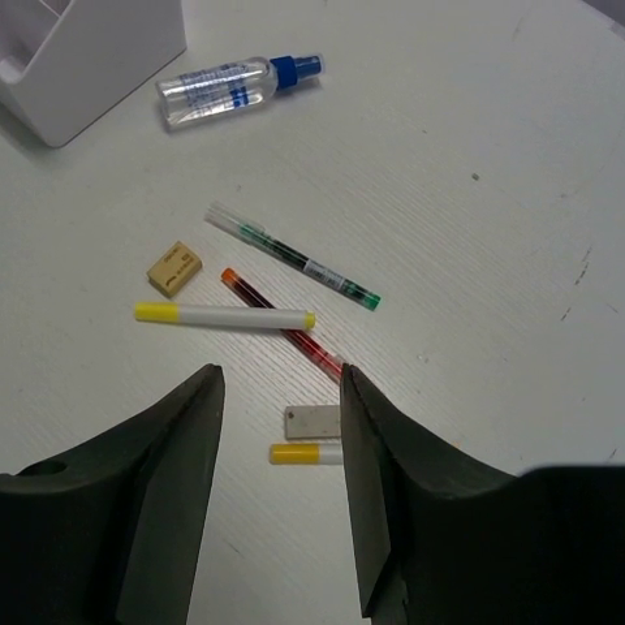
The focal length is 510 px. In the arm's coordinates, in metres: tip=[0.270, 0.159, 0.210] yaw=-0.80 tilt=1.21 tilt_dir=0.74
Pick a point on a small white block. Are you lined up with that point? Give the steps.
Small white block: pixel (306, 422)
Where the gripper would land if it went straight down: (267, 440)
Offset right in the picture ≈ 0.025 m
Offset up in the picture ≈ 0.011 m
Picture right, in the arm's axes = (cos(yaw), sin(yaw)) = (cos(-0.80), sin(-0.80)) = (0.697, -0.717)
Picture up, in the arm's axes = (-sin(yaw), cos(yaw)) = (0.717, 0.697)
Move = offset right · picture right + offset up · picture up = 0.025 · (0.697, -0.717) + 0.011 · (0.717, 0.697) = (0.025, -0.010) m
Target = tip + move = (0.270, 0.159) + (0.025, -0.010) = (0.295, 0.149) m
Length of the move = √(0.025² + (-0.010)²) = 0.027 m
Lined up (within 0.02 m)? 0.027 ≥ 0.02, so no
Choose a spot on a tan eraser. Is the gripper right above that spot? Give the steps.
Tan eraser: pixel (179, 263)
Where the gripper would land if it went straight down: (267, 440)
Offset right in the picture ≈ -0.065 m
Offset up in the picture ≈ 0.117 m
Picture right, in the arm's axes = (cos(yaw), sin(yaw)) = (cos(-0.80), sin(-0.80)) = (0.697, -0.717)
Picture up, in the arm's axes = (-sin(yaw), cos(yaw)) = (0.717, 0.697)
Move = offset right · picture right + offset up · picture up = -0.065 · (0.697, -0.717) + 0.117 · (0.717, 0.697) = (0.039, 0.128) m
Target = tip + move = (0.270, 0.159) + (0.039, 0.128) = (0.309, 0.287) m
Length of the move = √(0.039² + 0.128²) = 0.134 m
Lined up (within 0.02 m)? 0.134 ≥ 0.02, so no
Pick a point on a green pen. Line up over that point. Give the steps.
Green pen: pixel (222, 218)
Where the gripper would land if it went straight down: (267, 440)
Offset right in the picture ≈ -0.038 m
Offset up in the picture ≈ 0.156 m
Picture right, in the arm's axes = (cos(yaw), sin(yaw)) = (cos(-0.80), sin(-0.80)) = (0.697, -0.717)
Picture up, in the arm's axes = (-sin(yaw), cos(yaw)) = (0.717, 0.697)
Move = offset right · picture right + offset up · picture up = -0.038 · (0.697, -0.717) + 0.156 · (0.717, 0.697) = (0.085, 0.136) m
Target = tip + move = (0.270, 0.159) + (0.085, 0.136) = (0.355, 0.295) m
Length of the move = √(0.085² + 0.136²) = 0.160 m
Already lined up (within 0.02 m)? 0.160 ≥ 0.02, so no
